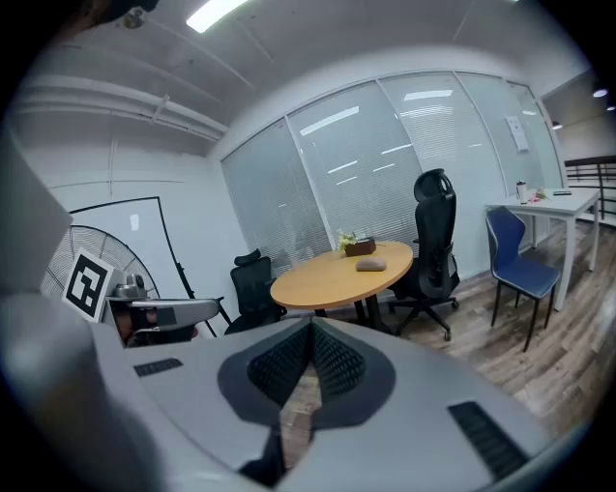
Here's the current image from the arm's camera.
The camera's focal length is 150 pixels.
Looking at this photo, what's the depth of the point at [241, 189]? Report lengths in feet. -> Roughly 5.7 ft from the viewpoint.
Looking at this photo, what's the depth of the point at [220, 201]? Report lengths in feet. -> Roughly 6.1 ft from the viewpoint.
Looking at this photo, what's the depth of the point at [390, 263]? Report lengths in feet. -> Roughly 2.3 ft from the viewpoint.
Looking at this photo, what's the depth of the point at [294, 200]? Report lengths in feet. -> Roughly 5.2 ft from the viewpoint.
